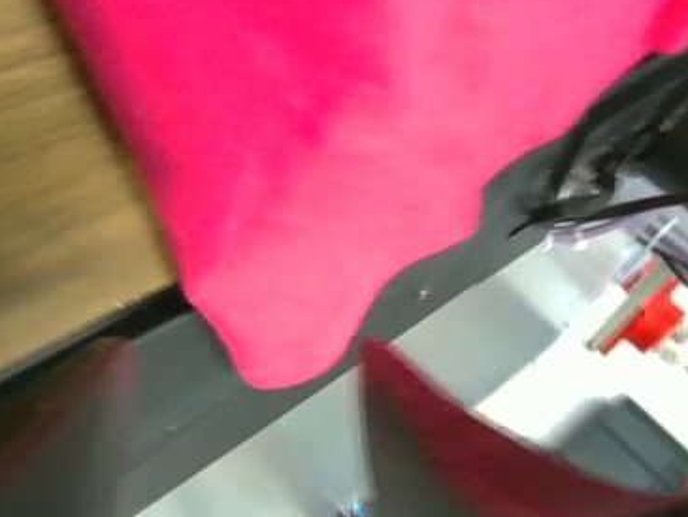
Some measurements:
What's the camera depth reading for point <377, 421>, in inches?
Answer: 4.7
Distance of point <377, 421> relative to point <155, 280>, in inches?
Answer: 3.3
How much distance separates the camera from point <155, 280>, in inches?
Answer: 7.1
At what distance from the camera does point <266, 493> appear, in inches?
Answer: 16.5
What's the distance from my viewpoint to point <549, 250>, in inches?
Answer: 19.3
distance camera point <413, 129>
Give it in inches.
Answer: 8.1
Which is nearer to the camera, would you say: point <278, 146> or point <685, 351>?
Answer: point <278, 146>
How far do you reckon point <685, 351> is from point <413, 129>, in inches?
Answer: 48.8
